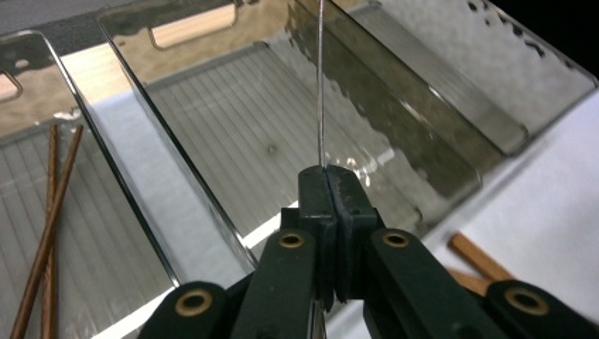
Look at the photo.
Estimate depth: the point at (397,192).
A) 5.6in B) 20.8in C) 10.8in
C
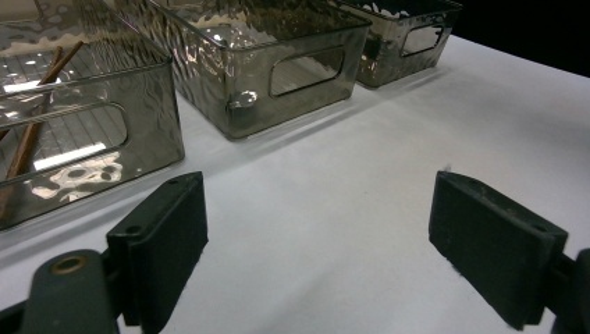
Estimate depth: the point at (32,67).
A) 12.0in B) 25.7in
A
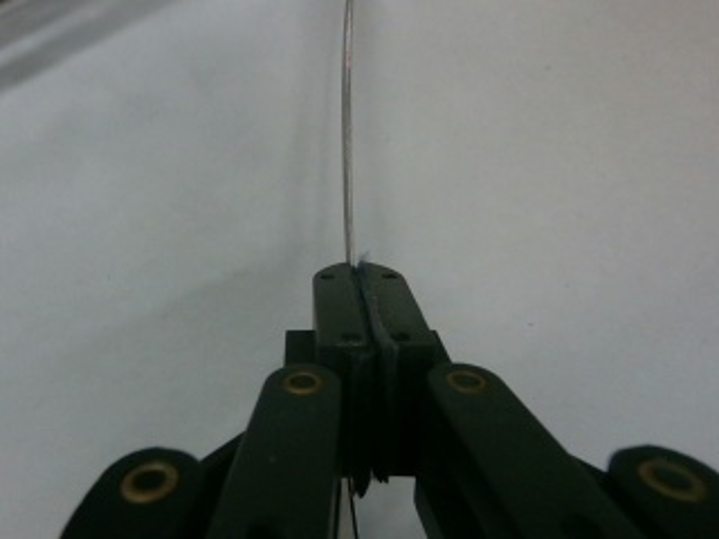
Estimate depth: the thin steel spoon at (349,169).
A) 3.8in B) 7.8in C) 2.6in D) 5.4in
D
